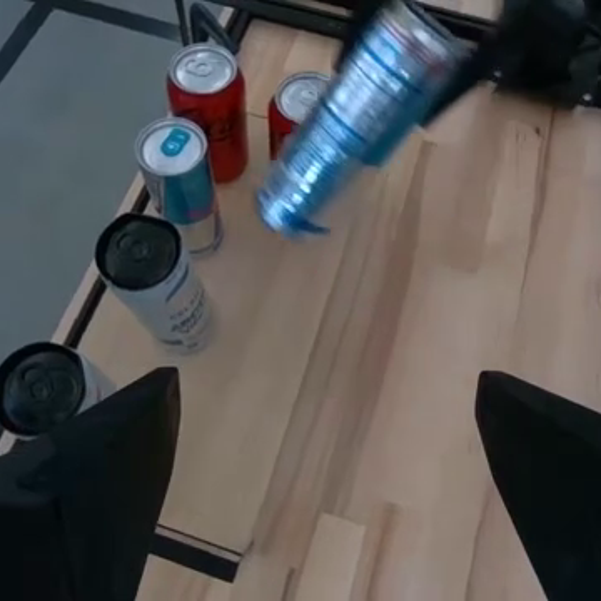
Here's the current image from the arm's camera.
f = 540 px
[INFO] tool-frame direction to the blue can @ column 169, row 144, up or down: Up
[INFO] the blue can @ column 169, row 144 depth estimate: 39.6cm
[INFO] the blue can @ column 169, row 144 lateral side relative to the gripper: Left
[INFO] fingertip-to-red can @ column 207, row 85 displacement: Left: 8.1cm, up: 7.4cm and forward: 36.9cm
